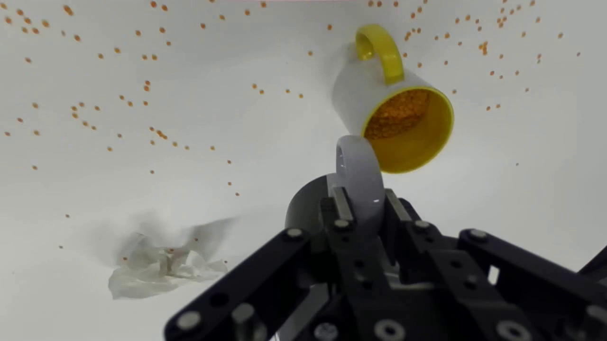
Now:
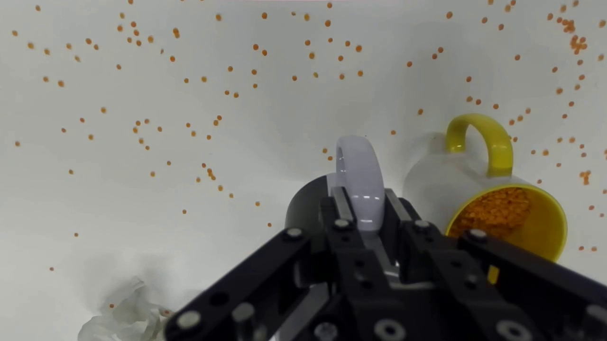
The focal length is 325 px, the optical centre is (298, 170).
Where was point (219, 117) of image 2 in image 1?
[148, 83]
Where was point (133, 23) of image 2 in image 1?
[22, 13]
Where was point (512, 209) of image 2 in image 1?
[415, 102]
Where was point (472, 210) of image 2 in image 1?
[384, 110]
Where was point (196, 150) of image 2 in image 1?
[139, 118]
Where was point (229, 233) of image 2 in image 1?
[198, 177]
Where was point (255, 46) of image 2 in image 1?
[154, 5]
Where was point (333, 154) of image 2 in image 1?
[263, 87]
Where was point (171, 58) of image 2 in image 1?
[78, 39]
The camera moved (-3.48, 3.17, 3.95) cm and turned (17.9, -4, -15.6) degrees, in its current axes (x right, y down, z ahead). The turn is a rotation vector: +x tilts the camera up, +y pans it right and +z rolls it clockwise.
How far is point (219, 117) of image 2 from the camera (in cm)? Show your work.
In image 1: (148, 83)
Lens distortion: small
With the camera's turn undone = (148, 83) rotated by (-17.9, 4, 15.6) degrees = (194, 155)
Disparity in y = 155 - 117 = 38 px
Pixels from centre = 155 - 170 = -15 px
Depth = (focal length · move down - pixels from centre · move ahead) / disparity = (325 · 3.17 - (-15) · 3.95) / 38 = (1030.25 - (-59.25)) / 38 = 1089.5 / 38 = 28.7 cm
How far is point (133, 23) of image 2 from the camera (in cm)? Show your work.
In image 1: (22, 13)
Lens distortion: small
With the camera's turn undone = (22, 13) rotated by (-17.9, 4, 15.6) degrees = (118, 75)
Disparity in y = 75 - 23 = 52 px
Pixels from centre = 75 - 170 = -95 px
Depth = (focal length · move down - pixels from centre · move ahead) / disparity = (325 · 3.17 - (-95) · 3.95) / 52 = (1030.25 - (-375.25)) / 52 = 1405.5 / 52 = 27.0 cm
